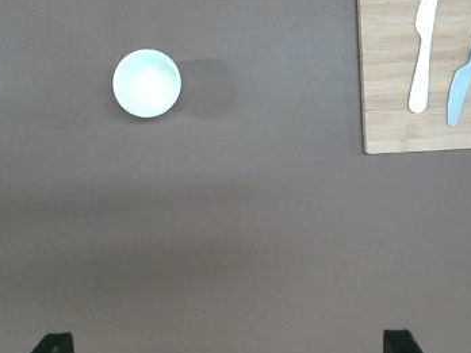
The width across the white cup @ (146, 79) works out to 77 millimetres.
